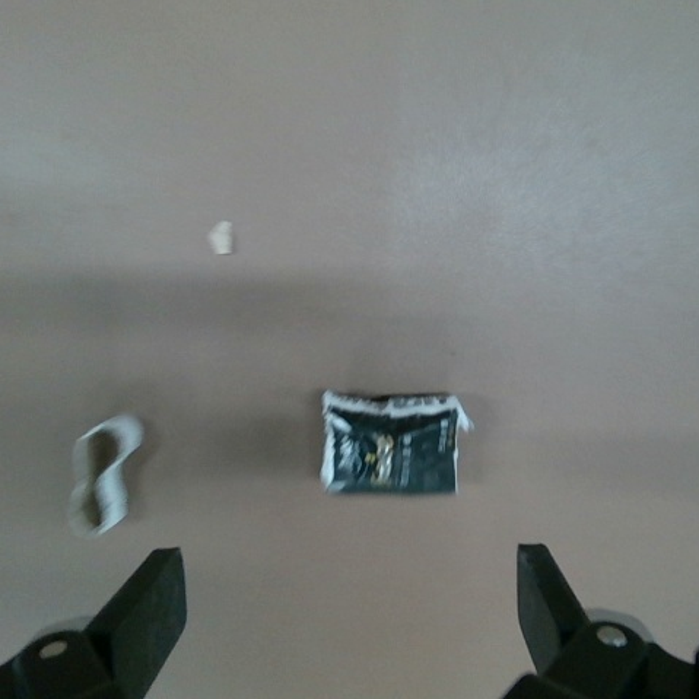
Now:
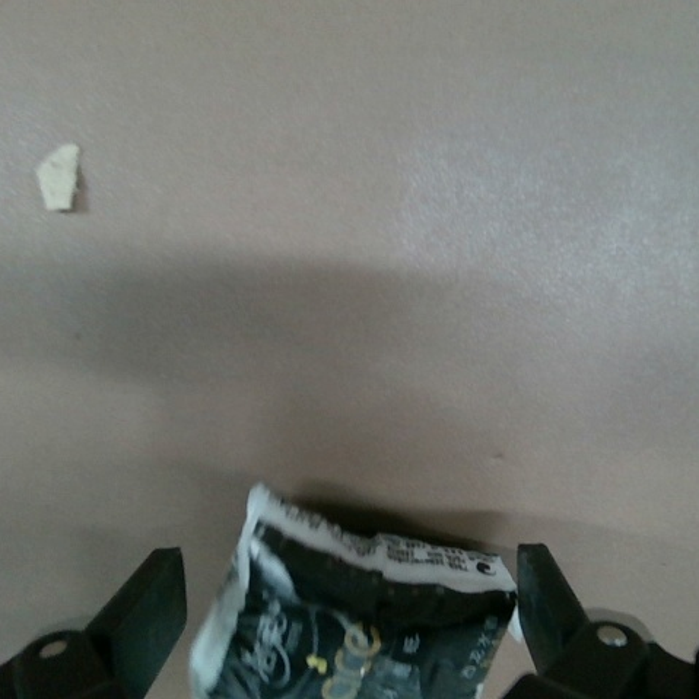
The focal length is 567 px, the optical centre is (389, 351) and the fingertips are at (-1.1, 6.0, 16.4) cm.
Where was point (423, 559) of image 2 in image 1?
[412, 404]
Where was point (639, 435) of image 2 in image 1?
[523, 335]
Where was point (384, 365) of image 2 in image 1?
[390, 313]
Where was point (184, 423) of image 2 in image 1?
[293, 355]
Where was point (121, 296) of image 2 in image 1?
[257, 294]
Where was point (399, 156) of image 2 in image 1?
[387, 209]
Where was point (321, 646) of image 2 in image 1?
[369, 449]
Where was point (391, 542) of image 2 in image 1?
[396, 400]
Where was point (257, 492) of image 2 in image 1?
[326, 393]
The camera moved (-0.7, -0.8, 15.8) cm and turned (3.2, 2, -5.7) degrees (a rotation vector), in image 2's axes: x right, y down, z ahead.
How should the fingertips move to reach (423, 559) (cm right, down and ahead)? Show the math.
In image 1: (412, 404)
Lens distortion: small
Without the rotation = (412, 404) rotated by (-3.2, -2, 5.7) degrees = (385, 437)
Shift in y = 437 − 559 = -122 px
Pixels from centre = 437 − 351 = 86 px
Depth = (focal length × move down − pixels from centre × move ahead) ÷ shift = (567 × (-0.8) − 86 × 15.8) ÷ (-122) = (-453.6 − 1358.8) ÷ (-122) = -1812.4 ÷ (-122) = 14.9 cm
Right of the camera = (x − centre x) × depth ÷ focal length = (423 − 389) × 14.9 ÷ 567 = 0.9 cm
Down from the camera = (y − centre y) × depth ÷ focal length = (559 − 351) × 14.9 ÷ 567 = 5.5 cm
From the fingertips = (right, down, depth) − fingertips = (0.9, 5.5, 14.9) − (-1.1, 6.0, 16.4) = (2.0, -0.5, -1.5) cm
Is that point where the fingertips would close? yes
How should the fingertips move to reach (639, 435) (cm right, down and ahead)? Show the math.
In image 1: (523, 335)
Lens distortion: small
Without the rotation = (523, 335) rotated by (-3.2, -2, 5.7) degrees = (502, 379)
Shift in x = 502 − 639 = -137 px
Pixels from centre = 502 − 389 = 113 px
Depth = (focal length × move right − pixels from centre × move ahead) ÷ shift = (567 × (-0.7) − 113 × 15.8) ÷ (-137) = (-396.9 − 1785.4) ÷ (-137) = -2182.3 ÷ (-137) = 15.9 cm
Right of the camera = (x − centre x) × depth ÷ focal length = (639 − 389) × 15.9 ÷ 567 = 7.0 cm
Down from the camera = (y − centre y) × depth ÷ focal length = (435 − 351) × 15.9 ÷ 567 = 2.4 cm
From the fingertips = (right, down, depth) − fingertips = (7.0, 2.4, 15.9) − (-1.1, 6.0, 16.4) = (8.1, -3.6, -0.5) cm
Is that point where the fingertips would close? no
